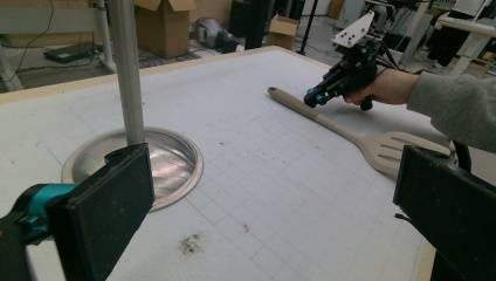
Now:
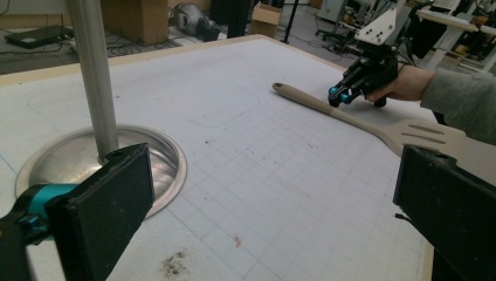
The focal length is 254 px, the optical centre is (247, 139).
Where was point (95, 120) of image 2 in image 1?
[126, 120]
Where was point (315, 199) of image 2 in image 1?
[319, 195]
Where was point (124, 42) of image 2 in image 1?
[148, 55]
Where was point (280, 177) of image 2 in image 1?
[287, 175]
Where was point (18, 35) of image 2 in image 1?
[54, 51]
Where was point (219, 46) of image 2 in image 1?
[235, 57]
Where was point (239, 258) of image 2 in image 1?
[247, 241]
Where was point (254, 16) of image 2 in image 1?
[271, 28]
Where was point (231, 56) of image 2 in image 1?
[246, 67]
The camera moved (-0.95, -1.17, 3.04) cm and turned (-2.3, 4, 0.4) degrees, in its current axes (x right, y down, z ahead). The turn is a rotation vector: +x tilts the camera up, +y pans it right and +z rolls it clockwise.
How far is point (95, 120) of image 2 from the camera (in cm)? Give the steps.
In image 1: (126, 120)
Lens distortion: small
With the camera's turn undone = (126, 120) rotated by (2.3, -4, -0.4) degrees = (103, 110)
Disparity in y = 110 − 120 = -10 px
Pixels from centre = 110 − 139 = -29 px
Depth = (focal length × move down − pixels from centre × move ahead) ÷ disparity = (254 × (-1.17) − (-29) × 3.04) ÷ (-10) = (-297.18 − (-88.16)) ÷ (-10) = -209.02 ÷ (-10) = 20.9 cm
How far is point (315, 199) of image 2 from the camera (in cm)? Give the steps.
In image 1: (319, 195)
Lens distortion: small
With the camera's turn undone = (319, 195) rotated by (2.3, -4, -0.4) degrees = (300, 183)
Disparity in y = 183 − 199 = -16 px
Pixels from centre = 183 − 139 = 44 px
Depth = (focal length × move down − pixels from centre × move ahead) ÷ disparity = (254 × (-1.17) − 44 × 3.04) ÷ (-16) = (-297.18 − 133.76) ÷ (-16) = -430.94 ÷ (-16) = 26.9 cm
